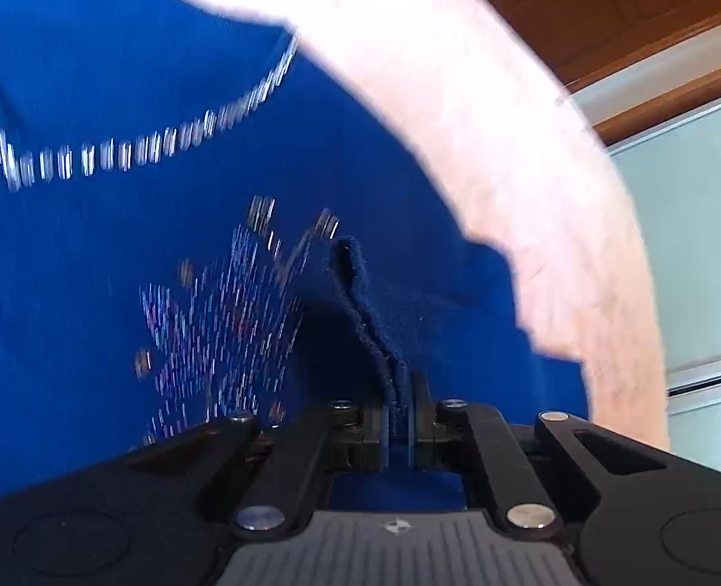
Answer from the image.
(1) Tell me how far it is between the rhinestone neckline seen at x=113, y=151 and the spot at x=436, y=53. (in inches)
Solution: Approximately 11.3 inches.
(2) Tell me how far it is between the spot at x=605, y=33 and the beaded flower seen at x=218, y=317. (in inches)
Solution: Approximately 94.0 inches.
(3) Tell me how far it is between the pale pink bed cover seen at x=464, y=120 and the spot at x=647, y=190. (in inches)
Solution: Approximately 39.3 inches.
